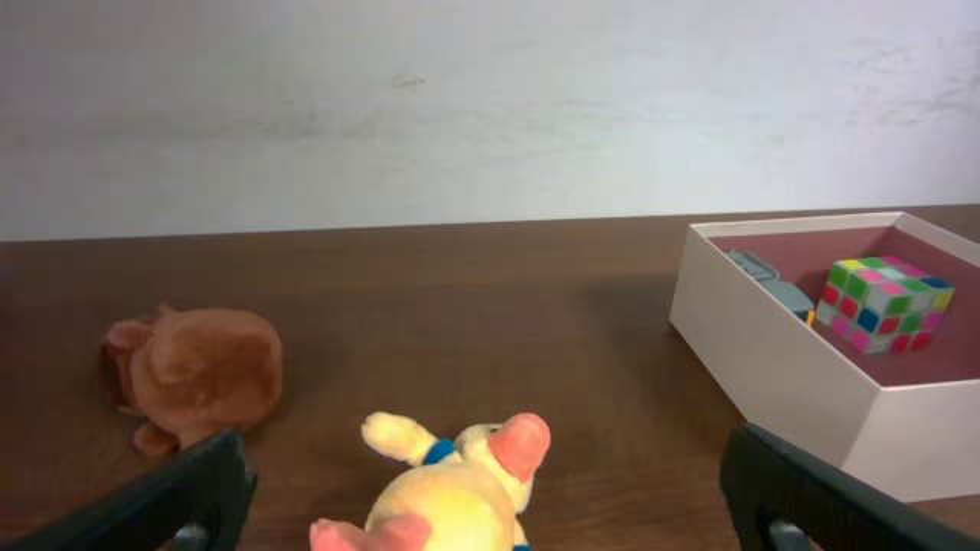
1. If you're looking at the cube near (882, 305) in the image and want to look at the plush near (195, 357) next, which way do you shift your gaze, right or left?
left
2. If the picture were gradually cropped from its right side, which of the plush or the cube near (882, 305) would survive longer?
the plush
